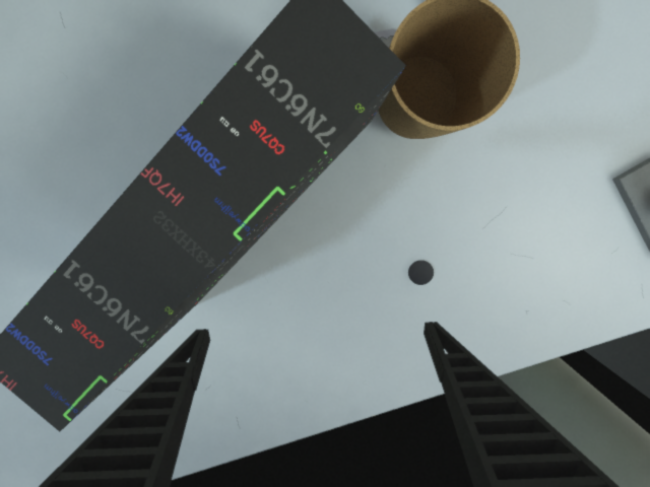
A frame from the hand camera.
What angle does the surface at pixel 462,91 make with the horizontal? 87 deg.
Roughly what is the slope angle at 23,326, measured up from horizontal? 0 deg.
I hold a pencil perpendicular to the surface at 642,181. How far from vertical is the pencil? 0 deg.
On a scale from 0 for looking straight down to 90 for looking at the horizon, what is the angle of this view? 10 deg.
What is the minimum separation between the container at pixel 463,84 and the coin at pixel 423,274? 9.7 cm.
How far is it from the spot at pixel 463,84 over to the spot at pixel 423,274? 14.8 cm.
